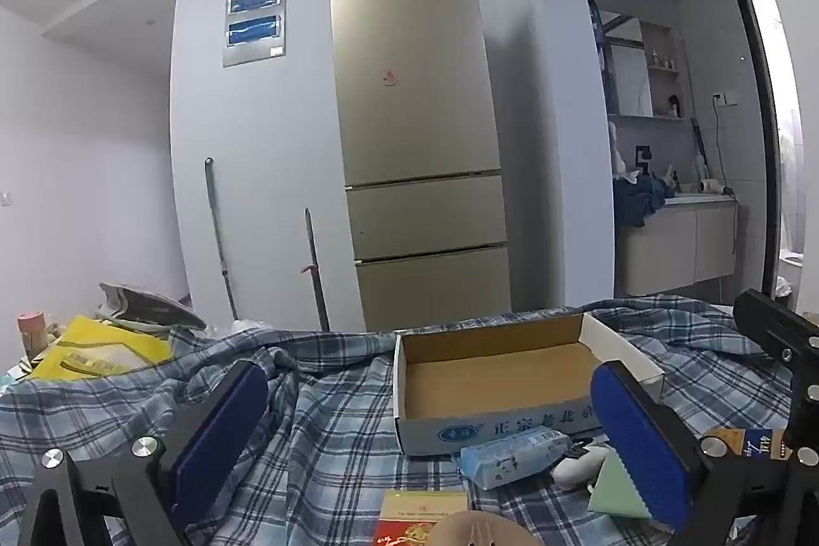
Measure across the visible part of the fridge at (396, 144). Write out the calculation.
True size ≈ 51.9 cm
Edges: (342, 151), (496, 133)
Size in pixels = √((496 - 342)² + (151 - 133)²) = 155 px
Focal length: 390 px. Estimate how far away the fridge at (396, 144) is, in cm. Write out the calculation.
Depth = focal length × true size / size in pixels = 390 × 51.9 / 155 = 130.6 cm
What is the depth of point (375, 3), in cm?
114.3
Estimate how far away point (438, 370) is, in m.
0.444
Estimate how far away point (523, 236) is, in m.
1.839
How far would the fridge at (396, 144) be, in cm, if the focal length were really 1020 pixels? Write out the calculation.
Depth = focal length × true size / size in pixels = 1020 × 51.9 / 155 = 341.5 cm
